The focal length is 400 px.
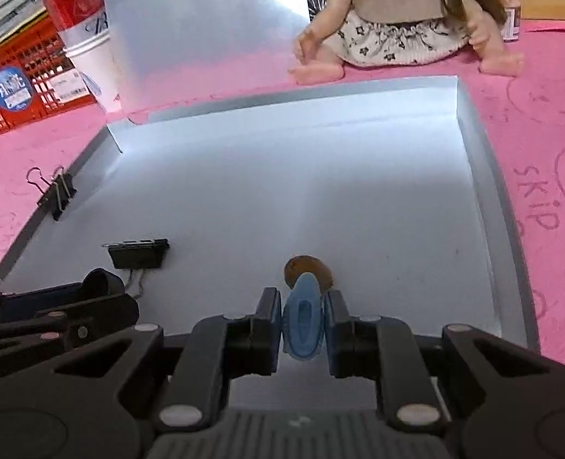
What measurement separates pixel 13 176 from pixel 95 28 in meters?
0.203

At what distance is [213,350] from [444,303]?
0.130 metres

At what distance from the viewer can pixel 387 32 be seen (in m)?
0.353

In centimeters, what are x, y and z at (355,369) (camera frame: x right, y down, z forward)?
(1.7, 3.4, 9.3)

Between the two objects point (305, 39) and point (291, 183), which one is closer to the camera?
point (291, 183)

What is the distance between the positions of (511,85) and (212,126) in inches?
9.99

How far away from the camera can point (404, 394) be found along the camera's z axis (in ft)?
0.209

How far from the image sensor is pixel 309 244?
221 mm

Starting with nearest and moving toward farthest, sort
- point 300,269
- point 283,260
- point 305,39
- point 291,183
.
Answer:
point 300,269 → point 283,260 → point 291,183 → point 305,39

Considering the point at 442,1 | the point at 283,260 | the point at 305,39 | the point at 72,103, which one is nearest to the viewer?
the point at 283,260

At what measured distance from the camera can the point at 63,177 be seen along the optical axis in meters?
0.288

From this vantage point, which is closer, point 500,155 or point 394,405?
point 394,405

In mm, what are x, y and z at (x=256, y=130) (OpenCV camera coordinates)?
(-21, -77, 310)

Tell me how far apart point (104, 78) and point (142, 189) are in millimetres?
216

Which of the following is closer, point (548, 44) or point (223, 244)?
point (223, 244)

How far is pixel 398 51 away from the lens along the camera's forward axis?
35.4 cm

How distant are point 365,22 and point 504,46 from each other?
139 millimetres

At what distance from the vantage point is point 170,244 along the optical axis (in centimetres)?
25.1

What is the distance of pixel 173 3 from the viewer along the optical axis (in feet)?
1.241

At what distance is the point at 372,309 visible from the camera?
7.27 inches

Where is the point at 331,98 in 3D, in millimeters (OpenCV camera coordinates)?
(35, -95, 283)

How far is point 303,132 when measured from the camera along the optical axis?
0.968 feet

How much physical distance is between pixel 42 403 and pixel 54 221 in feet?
0.886
